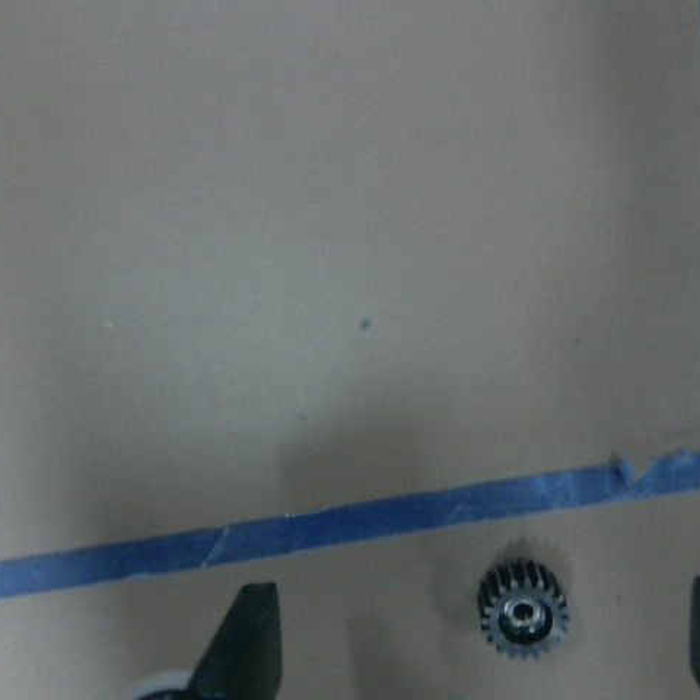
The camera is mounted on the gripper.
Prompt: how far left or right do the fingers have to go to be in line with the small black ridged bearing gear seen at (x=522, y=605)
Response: Just about 0.4 in right.

